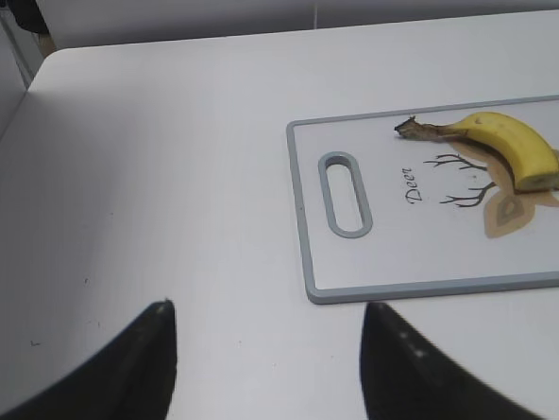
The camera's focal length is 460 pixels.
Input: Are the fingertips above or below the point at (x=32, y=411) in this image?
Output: above
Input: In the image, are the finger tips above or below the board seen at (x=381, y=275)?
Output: below
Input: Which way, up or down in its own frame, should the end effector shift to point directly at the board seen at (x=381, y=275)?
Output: down
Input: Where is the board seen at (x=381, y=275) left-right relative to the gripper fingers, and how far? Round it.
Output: 10 centimetres to the right
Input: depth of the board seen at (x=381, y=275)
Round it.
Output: approximately 38 centimetres
